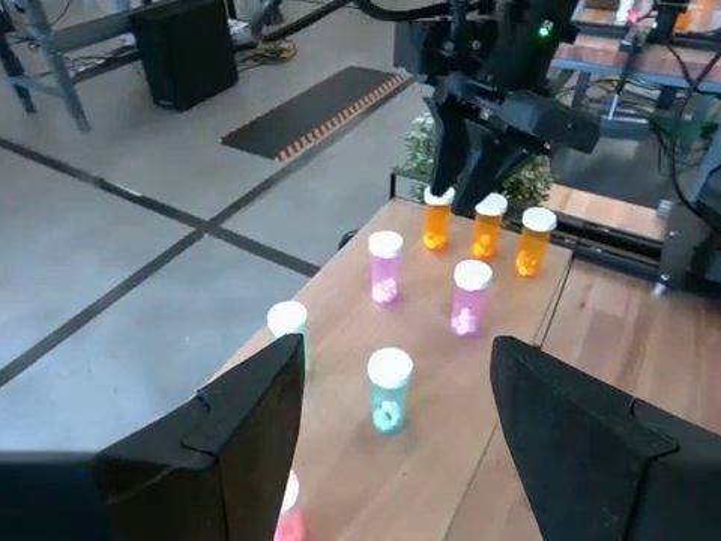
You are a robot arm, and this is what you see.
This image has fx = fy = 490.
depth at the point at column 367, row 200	2.37 m
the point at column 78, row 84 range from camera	3.54 m
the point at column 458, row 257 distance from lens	0.46 m
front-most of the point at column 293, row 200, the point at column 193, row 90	the point at column 293, row 200
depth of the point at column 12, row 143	2.90 m
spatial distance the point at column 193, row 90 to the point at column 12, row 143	1.11 m
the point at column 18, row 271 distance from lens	2.01 m
